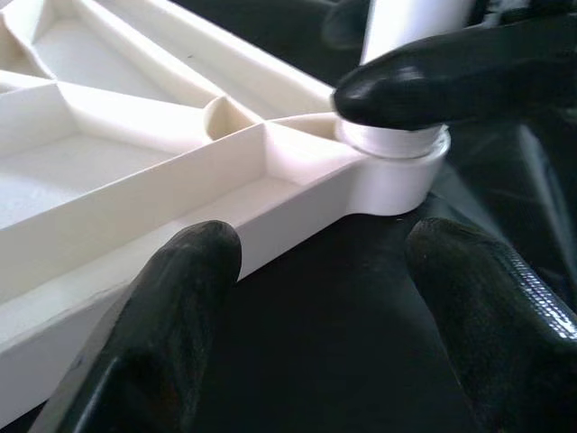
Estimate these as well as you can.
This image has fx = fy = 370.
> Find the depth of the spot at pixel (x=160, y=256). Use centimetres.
It's roughly 6.9 centimetres from the lens.
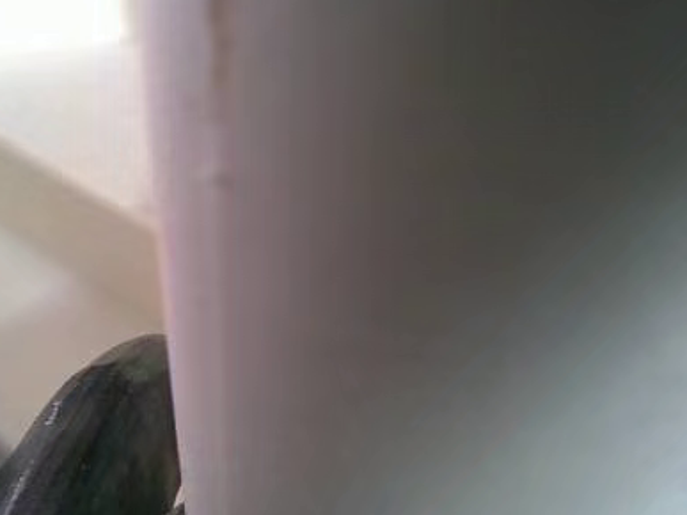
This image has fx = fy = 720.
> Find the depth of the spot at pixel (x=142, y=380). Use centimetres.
It's roughly 7.1 centimetres from the lens.
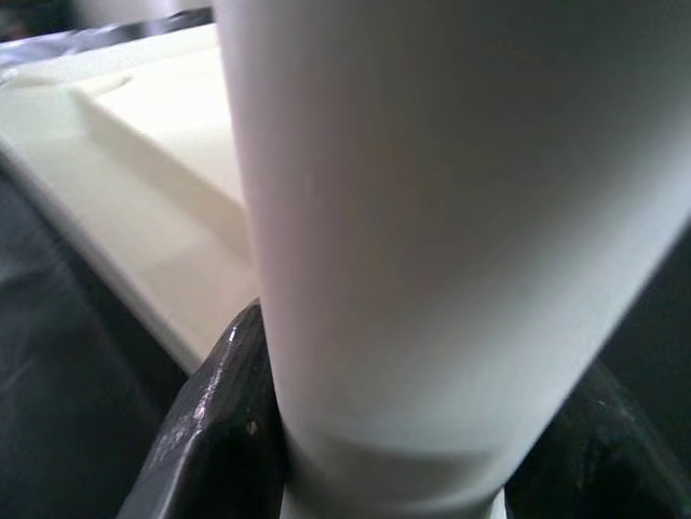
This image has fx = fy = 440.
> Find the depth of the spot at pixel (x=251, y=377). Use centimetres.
It's roughly 6.3 centimetres from the lens.
